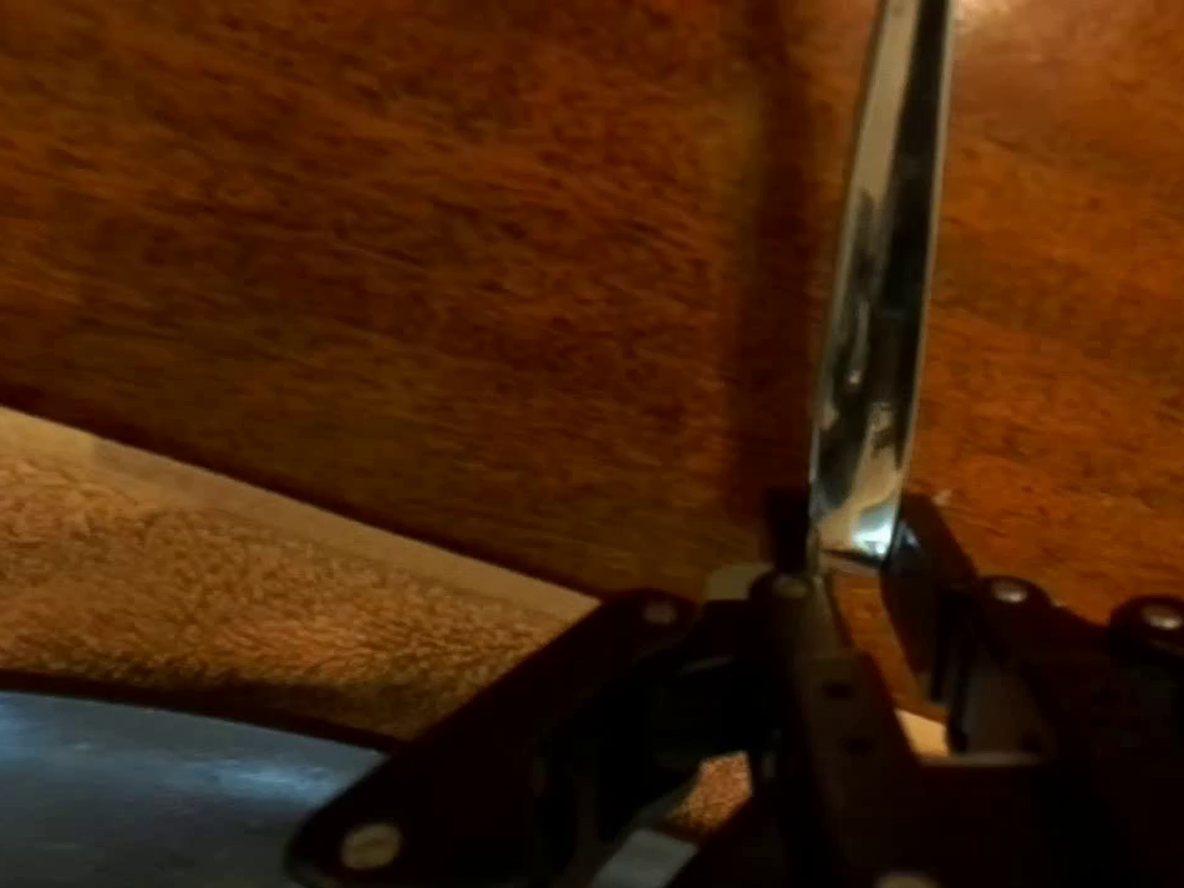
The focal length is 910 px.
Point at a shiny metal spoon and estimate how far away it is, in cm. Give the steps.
Pixel: (868, 371)
Endpoints: (834, 278), (927, 289)
Apparent span = sqrt((927 - 834)^2 + (289 - 278)^2) = 94 px
Physical span ≈ 1.4 cm
Depth = focal length * physical span / apparent span = 910 * 1.4 / 94 = 13.6 cm
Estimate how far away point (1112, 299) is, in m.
0.174
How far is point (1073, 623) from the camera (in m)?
0.122
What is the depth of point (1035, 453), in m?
0.186
